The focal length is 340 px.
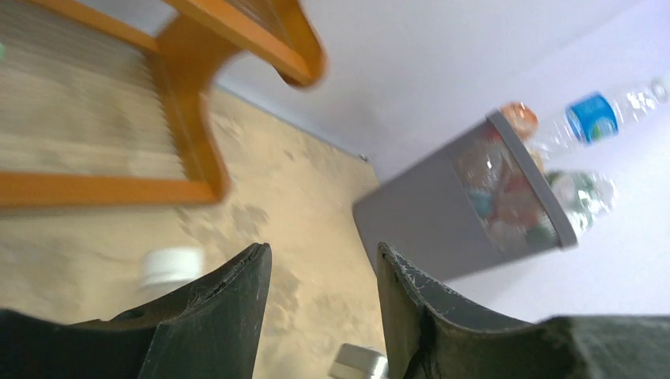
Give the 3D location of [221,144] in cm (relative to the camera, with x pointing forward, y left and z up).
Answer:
(39.9, 13.9, 5.7)

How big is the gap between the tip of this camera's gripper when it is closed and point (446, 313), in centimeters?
8.1

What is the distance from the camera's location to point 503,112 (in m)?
0.55

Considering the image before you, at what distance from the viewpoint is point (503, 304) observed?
2.463 ft

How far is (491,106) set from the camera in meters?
0.82

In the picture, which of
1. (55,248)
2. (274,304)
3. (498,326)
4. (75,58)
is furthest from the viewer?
(274,304)

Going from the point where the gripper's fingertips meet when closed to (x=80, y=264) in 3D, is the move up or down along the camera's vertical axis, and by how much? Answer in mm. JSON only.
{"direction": "down", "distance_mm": 21}

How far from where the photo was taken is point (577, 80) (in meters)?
0.74

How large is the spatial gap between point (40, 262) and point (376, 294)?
0.45 meters

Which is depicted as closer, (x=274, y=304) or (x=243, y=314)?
(x=243, y=314)

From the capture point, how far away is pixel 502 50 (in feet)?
2.21

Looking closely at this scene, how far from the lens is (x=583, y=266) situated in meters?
0.69

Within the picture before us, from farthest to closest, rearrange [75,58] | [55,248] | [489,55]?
[489,55]
[75,58]
[55,248]

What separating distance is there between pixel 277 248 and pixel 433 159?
12.40 inches

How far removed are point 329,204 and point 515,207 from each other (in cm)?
28.5

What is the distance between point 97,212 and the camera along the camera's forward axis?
0.780ft

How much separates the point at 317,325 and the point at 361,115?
0.44 meters

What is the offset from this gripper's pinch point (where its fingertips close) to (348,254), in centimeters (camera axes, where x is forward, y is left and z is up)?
(39.2, -2.0, -7.4)

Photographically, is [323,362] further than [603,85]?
No

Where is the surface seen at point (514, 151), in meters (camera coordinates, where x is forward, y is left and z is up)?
(0.503, -0.260, 0.061)

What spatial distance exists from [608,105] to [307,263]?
0.46m

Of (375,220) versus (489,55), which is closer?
(375,220)

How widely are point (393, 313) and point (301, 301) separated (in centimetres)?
29.8

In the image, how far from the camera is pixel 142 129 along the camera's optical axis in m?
0.30

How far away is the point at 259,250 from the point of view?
12.6 cm

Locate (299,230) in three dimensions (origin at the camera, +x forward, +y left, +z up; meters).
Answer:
(0.452, 0.054, -0.049)

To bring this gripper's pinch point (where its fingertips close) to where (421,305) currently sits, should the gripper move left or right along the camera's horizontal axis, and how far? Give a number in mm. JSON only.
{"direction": "right", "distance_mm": 26}
